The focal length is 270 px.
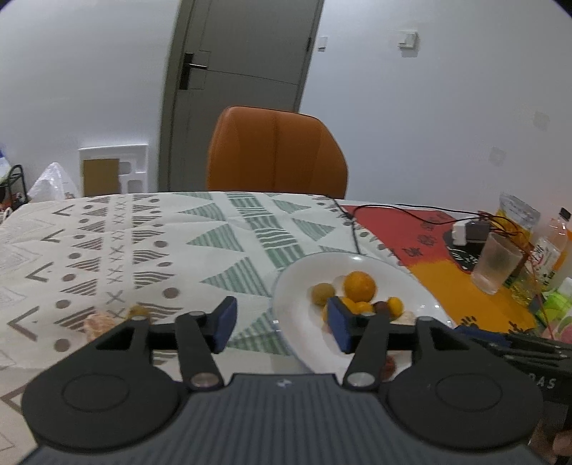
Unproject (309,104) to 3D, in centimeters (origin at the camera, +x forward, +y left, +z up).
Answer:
(156.6, -16.8, 87.0)

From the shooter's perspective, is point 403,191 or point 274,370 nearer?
point 274,370

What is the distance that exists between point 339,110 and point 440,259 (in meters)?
1.12

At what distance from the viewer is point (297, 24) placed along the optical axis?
1327mm

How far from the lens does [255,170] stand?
763mm

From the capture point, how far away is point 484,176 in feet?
2.18

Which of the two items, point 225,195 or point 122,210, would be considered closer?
point 122,210

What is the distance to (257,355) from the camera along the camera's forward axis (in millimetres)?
227

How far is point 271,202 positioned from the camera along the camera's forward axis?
51.4 cm

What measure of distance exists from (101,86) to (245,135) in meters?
1.18

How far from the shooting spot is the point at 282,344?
9.61 inches

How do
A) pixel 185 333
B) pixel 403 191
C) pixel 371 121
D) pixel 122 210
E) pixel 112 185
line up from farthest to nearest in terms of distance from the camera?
1. pixel 112 185
2. pixel 371 121
3. pixel 403 191
4. pixel 122 210
5. pixel 185 333

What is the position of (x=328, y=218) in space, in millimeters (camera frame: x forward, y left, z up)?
(506, -85, 40)

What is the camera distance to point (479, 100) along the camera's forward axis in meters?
0.61

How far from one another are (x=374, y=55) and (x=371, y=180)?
64.0 cm

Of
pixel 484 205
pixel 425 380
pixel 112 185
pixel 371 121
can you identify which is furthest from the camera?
pixel 112 185

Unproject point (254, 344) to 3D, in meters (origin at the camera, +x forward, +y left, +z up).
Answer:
(0.237, 0.027, -0.100)

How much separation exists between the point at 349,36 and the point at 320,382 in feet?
5.30

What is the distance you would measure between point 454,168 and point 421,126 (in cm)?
22.4

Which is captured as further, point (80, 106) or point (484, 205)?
point (80, 106)

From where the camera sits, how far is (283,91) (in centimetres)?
157.1

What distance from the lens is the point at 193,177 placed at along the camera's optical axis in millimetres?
1650

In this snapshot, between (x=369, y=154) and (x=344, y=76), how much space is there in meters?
0.50
